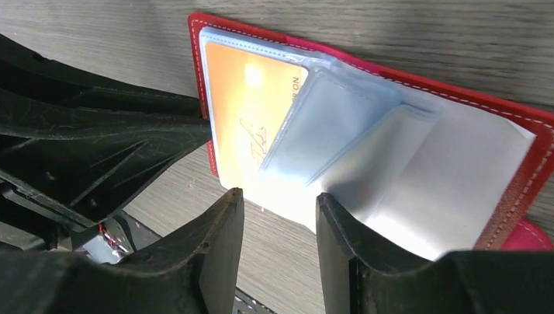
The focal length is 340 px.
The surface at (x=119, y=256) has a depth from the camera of 20.9 in.
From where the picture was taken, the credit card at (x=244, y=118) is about 6.5 in away.
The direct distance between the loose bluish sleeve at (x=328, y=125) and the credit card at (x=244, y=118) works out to 1.9 in.
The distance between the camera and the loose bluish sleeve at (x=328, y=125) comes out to 5.3 in.
